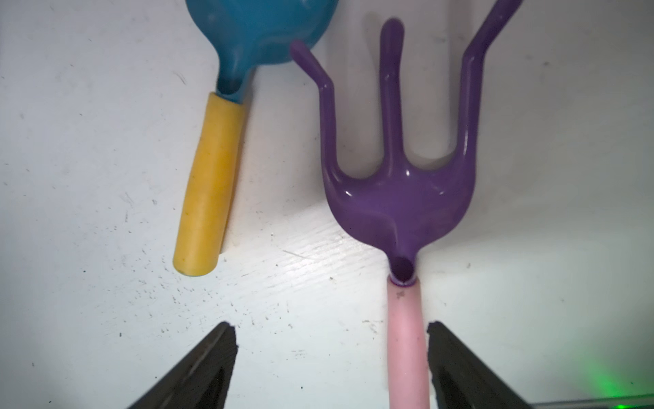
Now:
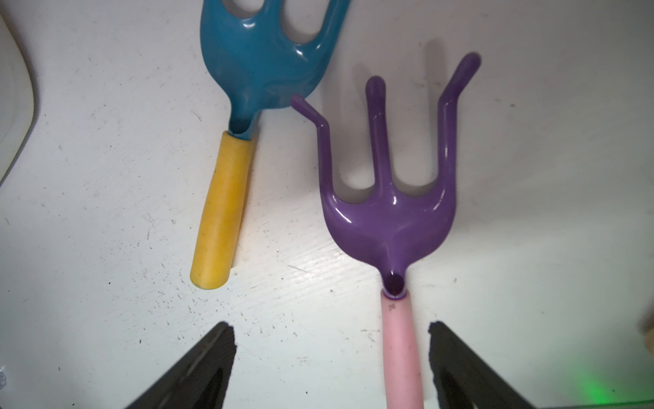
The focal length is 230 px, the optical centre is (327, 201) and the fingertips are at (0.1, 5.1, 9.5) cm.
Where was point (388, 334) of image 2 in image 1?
[394, 325]
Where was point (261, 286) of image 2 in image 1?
[253, 273]
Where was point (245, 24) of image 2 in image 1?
out of view
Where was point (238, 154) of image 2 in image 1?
[227, 119]
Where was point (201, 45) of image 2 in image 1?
out of view
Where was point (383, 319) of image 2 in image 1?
[389, 308]
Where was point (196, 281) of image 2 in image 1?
[179, 267]
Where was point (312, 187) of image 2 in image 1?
[312, 162]
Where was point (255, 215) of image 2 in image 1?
[247, 194]
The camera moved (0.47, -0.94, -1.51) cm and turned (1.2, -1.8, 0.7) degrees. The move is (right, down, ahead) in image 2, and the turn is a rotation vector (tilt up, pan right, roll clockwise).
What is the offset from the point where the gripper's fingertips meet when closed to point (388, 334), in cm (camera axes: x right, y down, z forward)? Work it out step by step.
In image 1: (394, 325)
Lens distortion: small
Without the rotation = (394, 325) rotated by (-1.2, 1.8, -0.7) degrees = (404, 332)
Parallax in x = 404 − 388 = 16 px
Pixels from centre = 404 − 327 = 77 px
Depth = (focal length × move right − pixels from centre × move ahead) ÷ parallax = (230 × 0.47 − 77 × (-1.51)) ÷ 16 = (108.1 − (-116.27)) ÷ 16 = 224.37 ÷ 16 = 14.0 cm
Right of the camera ≈ 3.7 cm
Down from the camera ≈ 7.6 cm
Offset = (right, down, depth) − fingertips = (3.7, 7.6, 14.0) − (0.1, 5.1, 9.5) = (3.6, 2.5, 4.5) cm
Between the fingers? no
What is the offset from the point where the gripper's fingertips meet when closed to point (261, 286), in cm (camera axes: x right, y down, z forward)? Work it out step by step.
In image 1: (253, 273)
Lens distortion: small
Without the rotation = (253, 273) rotated by (-1.2, 1.8, -0.7) degrees = (261, 278)
Parallax in y = 278 − 286 = -8 px, too small to triangulate
Estimated depth ≈ 17.4 cm
Right of the camera ≈ -5.0 cm
Down from the camera ≈ 5.9 cm
Offset = (right, down, depth) − fingertips = (-5.0, 5.9, 17.4) − (0.1, 5.1, 9.5) = (-5.1, 0.8, 7.9) cm
Between the fingers? no
